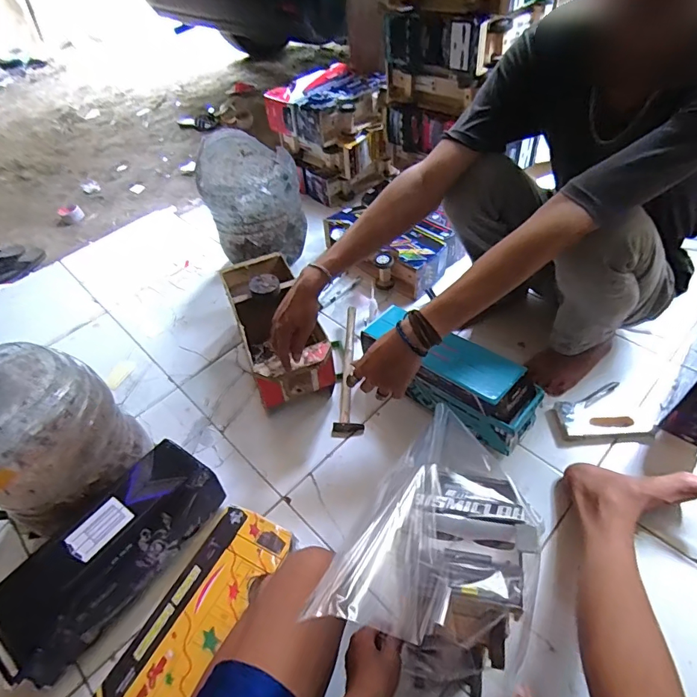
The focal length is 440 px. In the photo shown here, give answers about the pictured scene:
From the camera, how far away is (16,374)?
2.478ft

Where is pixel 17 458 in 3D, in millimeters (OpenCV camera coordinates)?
(-462, 154, 612)

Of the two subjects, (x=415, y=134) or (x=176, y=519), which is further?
(x=415, y=134)

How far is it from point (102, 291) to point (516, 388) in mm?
1184

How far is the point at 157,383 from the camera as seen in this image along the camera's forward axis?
103.6 centimetres

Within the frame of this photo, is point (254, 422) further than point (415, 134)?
No

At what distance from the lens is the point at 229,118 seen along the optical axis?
2.067 metres

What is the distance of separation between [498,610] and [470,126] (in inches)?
27.45

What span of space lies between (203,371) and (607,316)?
0.869m

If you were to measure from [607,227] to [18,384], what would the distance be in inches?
38.23

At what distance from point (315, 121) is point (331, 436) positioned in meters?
0.929

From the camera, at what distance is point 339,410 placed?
95.1 centimetres

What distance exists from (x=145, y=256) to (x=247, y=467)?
831mm

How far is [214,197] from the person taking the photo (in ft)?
3.579

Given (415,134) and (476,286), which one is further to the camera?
(415,134)

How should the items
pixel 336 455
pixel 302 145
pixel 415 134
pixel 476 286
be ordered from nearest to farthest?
pixel 476 286 → pixel 336 455 → pixel 415 134 → pixel 302 145

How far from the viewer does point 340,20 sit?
173.4 cm

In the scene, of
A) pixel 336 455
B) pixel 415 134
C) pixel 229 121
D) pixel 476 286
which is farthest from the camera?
pixel 229 121

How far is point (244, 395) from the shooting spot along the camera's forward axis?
99.9 cm

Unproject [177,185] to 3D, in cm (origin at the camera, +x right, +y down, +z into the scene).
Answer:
(-69.5, -66.5, 178.6)

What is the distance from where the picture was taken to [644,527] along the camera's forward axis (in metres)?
0.766

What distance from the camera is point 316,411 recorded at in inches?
37.65

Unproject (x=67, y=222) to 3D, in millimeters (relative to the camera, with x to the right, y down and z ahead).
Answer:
(-1038, -466, 1621)
